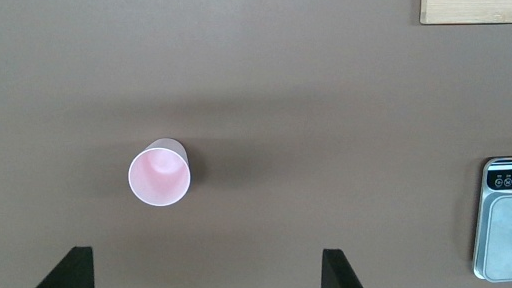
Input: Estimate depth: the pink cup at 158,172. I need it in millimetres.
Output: About 550 millimetres.
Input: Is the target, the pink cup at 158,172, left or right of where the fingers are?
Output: Left.
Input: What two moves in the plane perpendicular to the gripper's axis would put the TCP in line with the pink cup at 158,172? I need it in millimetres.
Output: Left: 98 millimetres and down: 58 millimetres.
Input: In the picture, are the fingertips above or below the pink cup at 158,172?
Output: Below.
